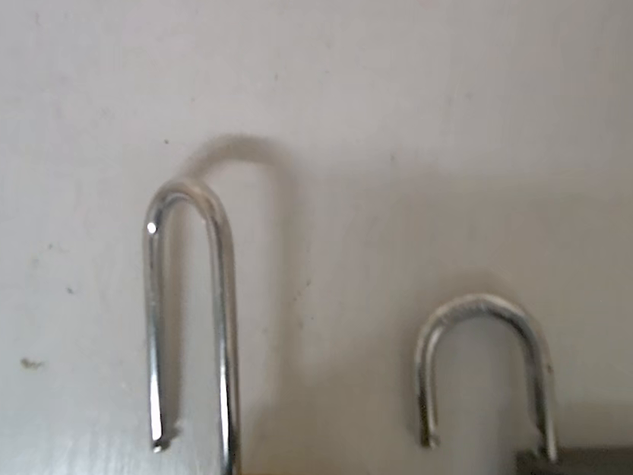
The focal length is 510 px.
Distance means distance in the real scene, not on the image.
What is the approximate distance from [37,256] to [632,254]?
12.5 centimetres

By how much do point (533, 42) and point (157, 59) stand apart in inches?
3.11

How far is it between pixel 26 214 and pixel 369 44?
82 mm

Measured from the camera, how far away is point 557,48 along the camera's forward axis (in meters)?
0.109

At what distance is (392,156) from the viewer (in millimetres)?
109

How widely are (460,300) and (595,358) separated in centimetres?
3.0

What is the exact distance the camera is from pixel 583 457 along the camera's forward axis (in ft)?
0.338

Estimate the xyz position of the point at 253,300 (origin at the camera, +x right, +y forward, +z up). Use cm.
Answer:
(-1.4, 10.8, -1.3)

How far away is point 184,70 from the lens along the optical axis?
0.109m

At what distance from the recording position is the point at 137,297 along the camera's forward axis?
10.8 centimetres

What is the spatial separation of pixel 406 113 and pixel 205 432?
7.6cm

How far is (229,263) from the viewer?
108mm

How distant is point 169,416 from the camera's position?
0.355 feet

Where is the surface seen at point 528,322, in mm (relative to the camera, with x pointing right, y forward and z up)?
(42, 106, -16)

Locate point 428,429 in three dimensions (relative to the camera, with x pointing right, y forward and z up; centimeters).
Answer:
(2.3, 10.6, -3.7)

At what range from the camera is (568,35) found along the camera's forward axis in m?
0.109

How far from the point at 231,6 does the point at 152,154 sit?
34mm

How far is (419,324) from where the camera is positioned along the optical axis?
0.109 metres
